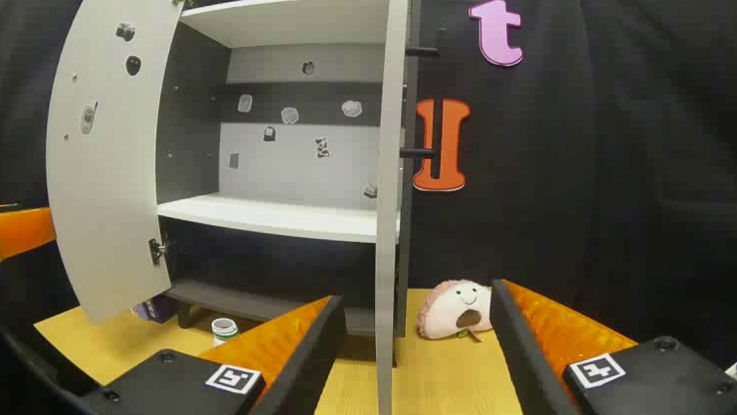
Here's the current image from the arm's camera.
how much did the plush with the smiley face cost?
i can't tell the price of the plush from a photo.

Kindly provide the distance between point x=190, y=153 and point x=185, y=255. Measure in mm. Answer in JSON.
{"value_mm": 275}

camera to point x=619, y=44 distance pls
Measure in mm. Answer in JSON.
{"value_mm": 694}

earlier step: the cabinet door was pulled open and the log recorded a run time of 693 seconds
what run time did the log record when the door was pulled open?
693 seconds

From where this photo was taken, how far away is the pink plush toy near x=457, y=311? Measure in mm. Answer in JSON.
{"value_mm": 697}

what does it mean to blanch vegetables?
boil them briefly, then chill in ice water

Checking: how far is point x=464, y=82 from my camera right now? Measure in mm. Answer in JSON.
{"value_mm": 875}

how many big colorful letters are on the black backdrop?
two

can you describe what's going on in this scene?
a gripper with orange fingers is facing an open cabinet that has small stickers on it. there's a black cloth backdrop with colorful letters, and a smiling plush sits on the yellow wood-look surface next to the cabinet.

